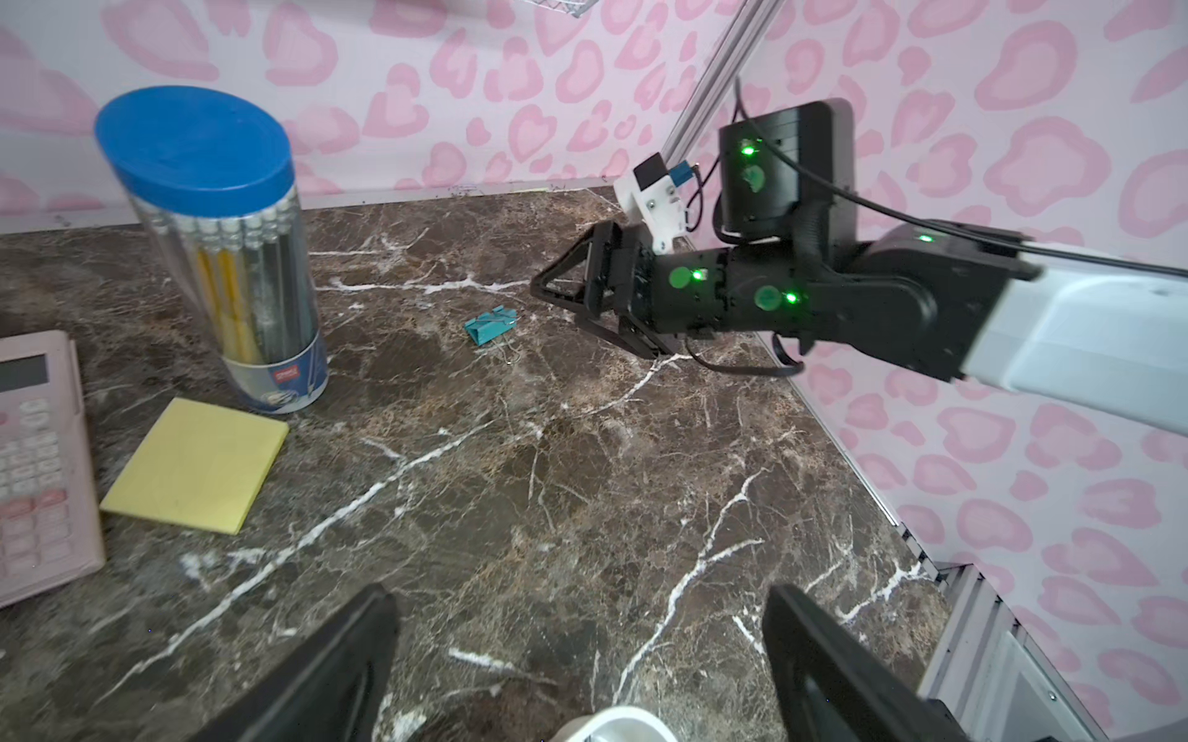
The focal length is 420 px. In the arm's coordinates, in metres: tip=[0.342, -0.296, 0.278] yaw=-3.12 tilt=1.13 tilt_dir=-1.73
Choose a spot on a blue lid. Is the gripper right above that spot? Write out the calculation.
Blue lid: pixel (193, 143)
Where the gripper would land: (442, 665)
Gap right in the image ≈ -0.163 m
Gap up in the image ≈ 0.169 m
Image right, in the arm's axes = (cos(yaw), sin(yaw)) = (cos(-3.12), sin(-3.12)) = (-1.000, -0.022)
Image up, in the arm's axes = (-sin(yaw), cos(yaw)) = (0.022, -1.000)
Move = gap right · image right + gap up · image up = -0.163 · (-1.000, -0.022) + 0.169 · (0.022, -1.000) = (0.167, -0.165) m
New position = tip + move = (0.342, -0.296) + (0.167, -0.165) = (0.509, -0.461) m
Length of the move = √(0.167² + (-0.165)²) = 0.235 m
Lined up (within 0.02 m)? 0.235 ≥ 0.02, so no
